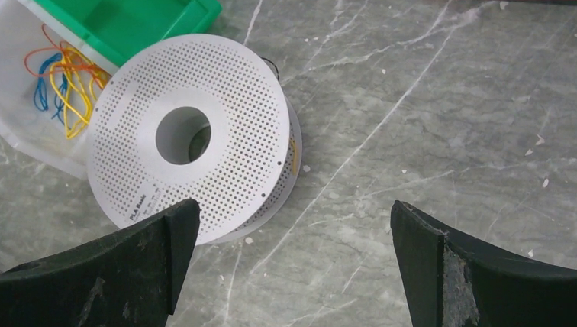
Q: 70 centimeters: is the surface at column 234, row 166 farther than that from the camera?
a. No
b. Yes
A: a
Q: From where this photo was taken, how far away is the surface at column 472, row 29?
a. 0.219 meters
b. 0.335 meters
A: b
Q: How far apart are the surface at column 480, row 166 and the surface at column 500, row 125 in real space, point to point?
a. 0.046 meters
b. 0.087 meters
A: a
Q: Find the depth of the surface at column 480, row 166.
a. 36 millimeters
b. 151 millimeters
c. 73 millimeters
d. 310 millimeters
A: d
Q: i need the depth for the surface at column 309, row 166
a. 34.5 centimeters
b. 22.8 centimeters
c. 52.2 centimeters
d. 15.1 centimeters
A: a
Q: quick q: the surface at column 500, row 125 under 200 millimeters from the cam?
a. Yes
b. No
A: b
